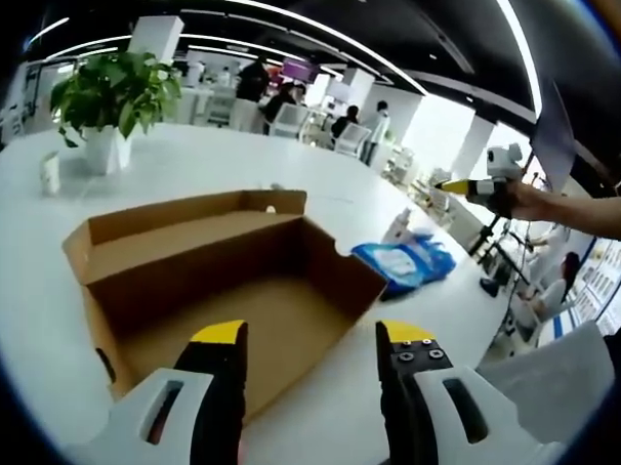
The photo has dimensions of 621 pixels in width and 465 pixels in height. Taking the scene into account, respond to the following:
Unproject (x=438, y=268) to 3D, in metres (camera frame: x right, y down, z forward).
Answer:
(0.298, 0.087, 0.441)

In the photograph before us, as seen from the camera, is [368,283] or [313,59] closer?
[368,283]

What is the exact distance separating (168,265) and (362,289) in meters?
0.229

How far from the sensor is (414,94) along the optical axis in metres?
4.677

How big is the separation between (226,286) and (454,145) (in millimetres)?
5589

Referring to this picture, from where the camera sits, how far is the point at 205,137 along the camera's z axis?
72.0 cm

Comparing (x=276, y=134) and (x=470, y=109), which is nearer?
(x=276, y=134)

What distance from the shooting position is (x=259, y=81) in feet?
7.133

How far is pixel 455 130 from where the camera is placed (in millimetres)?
3950

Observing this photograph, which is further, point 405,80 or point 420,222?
point 405,80

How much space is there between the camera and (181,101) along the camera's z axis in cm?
212.1

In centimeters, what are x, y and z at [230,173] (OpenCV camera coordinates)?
(-21.6, -15.7, 54.0)

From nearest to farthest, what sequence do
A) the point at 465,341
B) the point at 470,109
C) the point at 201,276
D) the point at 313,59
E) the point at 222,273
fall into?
1. the point at 201,276
2. the point at 222,273
3. the point at 465,341
4. the point at 470,109
5. the point at 313,59

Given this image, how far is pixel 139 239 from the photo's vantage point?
0.714ft

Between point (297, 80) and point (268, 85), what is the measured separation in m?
0.610

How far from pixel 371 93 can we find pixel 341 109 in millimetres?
3313

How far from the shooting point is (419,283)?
377 millimetres

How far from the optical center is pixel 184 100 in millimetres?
2134

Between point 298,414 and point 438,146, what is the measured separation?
18.873 feet

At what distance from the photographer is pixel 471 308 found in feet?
1.347

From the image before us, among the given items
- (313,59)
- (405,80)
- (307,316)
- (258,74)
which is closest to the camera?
(307,316)

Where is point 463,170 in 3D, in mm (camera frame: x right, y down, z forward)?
(3500, -1401, 3911)

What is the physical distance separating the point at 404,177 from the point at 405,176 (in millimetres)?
33
